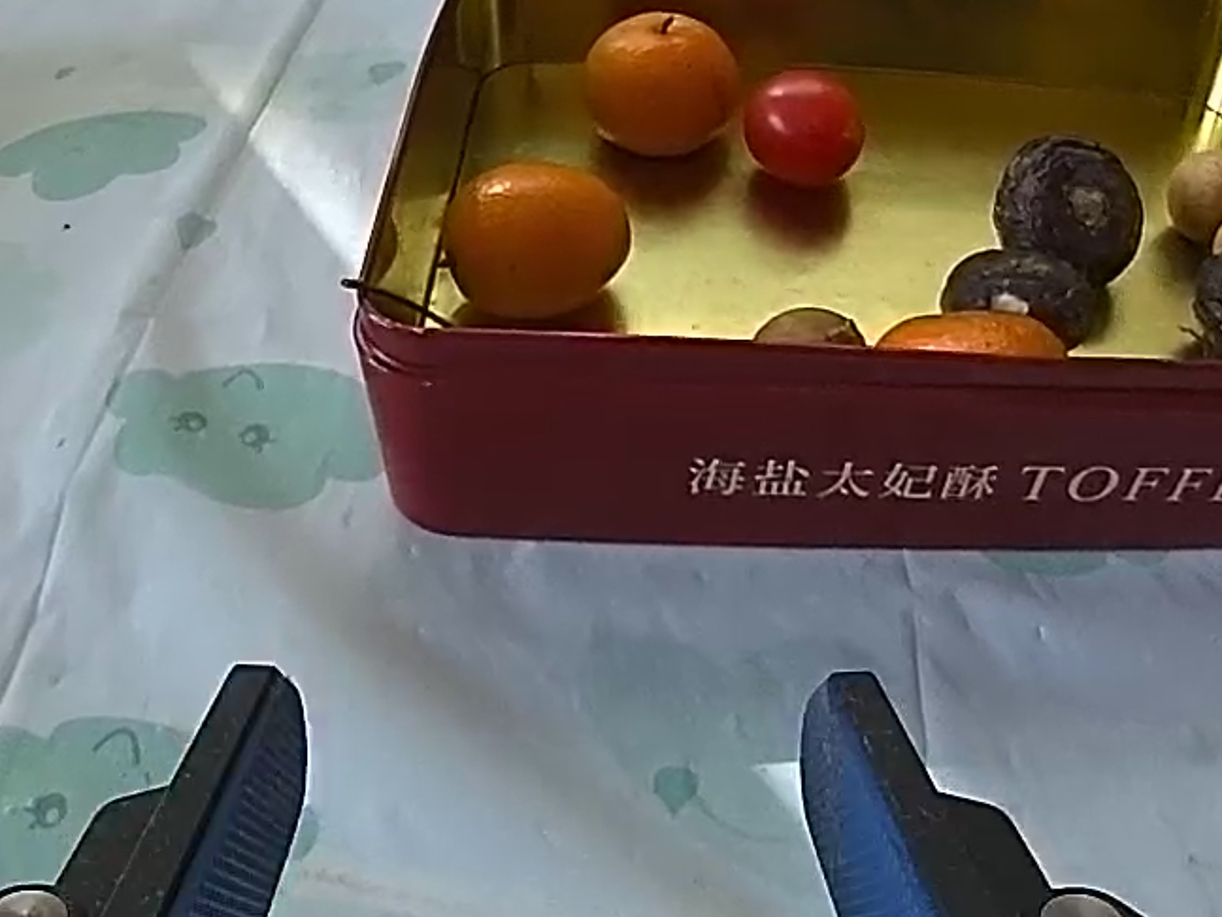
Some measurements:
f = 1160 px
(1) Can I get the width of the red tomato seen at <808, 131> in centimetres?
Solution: 3.1cm
